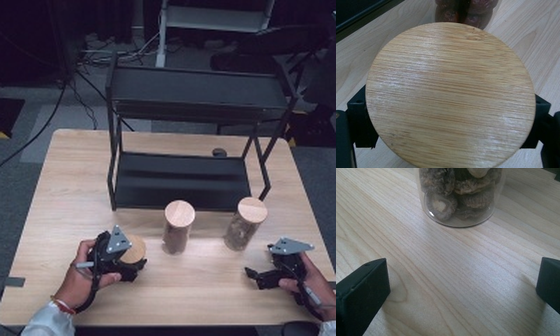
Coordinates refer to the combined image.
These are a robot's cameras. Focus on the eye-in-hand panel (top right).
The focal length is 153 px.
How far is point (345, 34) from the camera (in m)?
0.20
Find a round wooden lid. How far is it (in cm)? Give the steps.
Location: (450, 94)
Edges: (365, 95), (534, 95)
Size in the image = 534 - 365 = 169 px
Actual size ≈ 7.0 cm
Distance = focal length * actual size / size in the image = 153 * 7.0 / 169 = 6.3 cm
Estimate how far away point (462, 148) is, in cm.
5.3
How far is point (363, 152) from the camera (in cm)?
13.6
